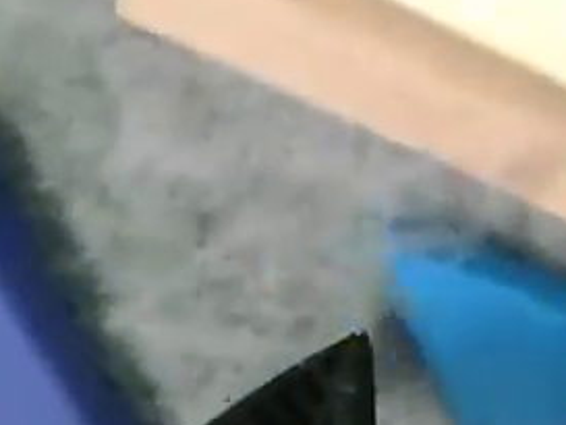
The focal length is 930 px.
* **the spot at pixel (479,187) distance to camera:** 0.107 metres.
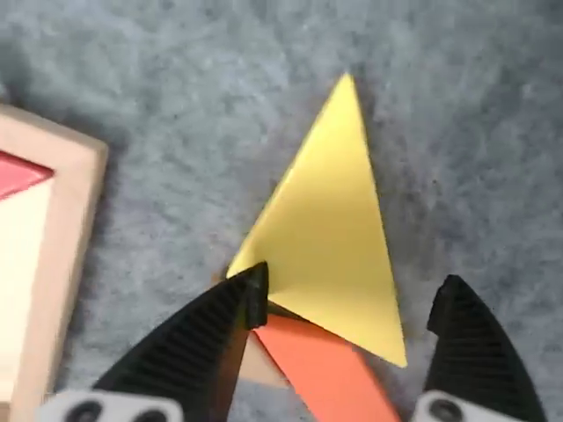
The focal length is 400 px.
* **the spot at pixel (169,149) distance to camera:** 0.111 metres.
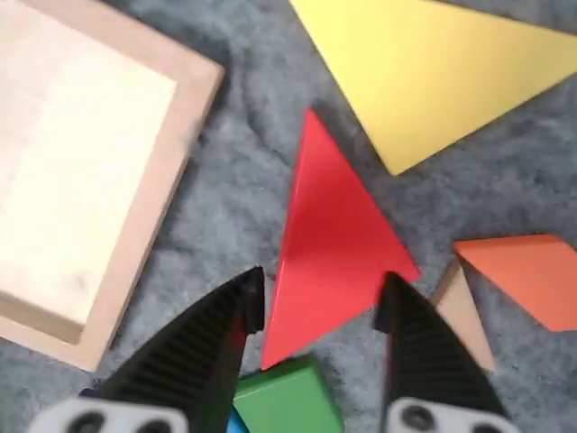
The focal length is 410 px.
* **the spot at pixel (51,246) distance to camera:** 0.143 metres.
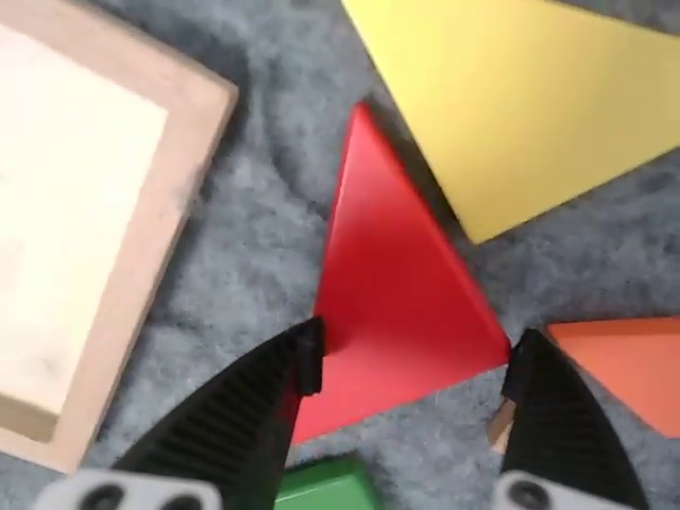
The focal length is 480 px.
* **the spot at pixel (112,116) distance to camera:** 0.102 metres.
